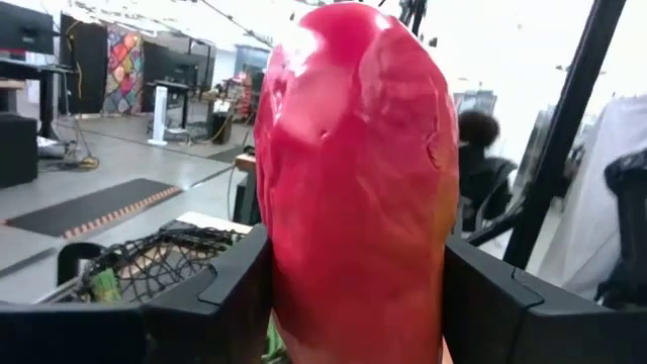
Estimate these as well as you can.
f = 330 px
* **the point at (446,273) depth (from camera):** 8.5 cm
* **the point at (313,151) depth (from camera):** 7.6 cm
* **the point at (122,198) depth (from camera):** 298.3 cm
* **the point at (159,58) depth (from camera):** 537.2 cm
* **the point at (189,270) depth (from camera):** 57.9 cm
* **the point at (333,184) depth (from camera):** 7.5 cm
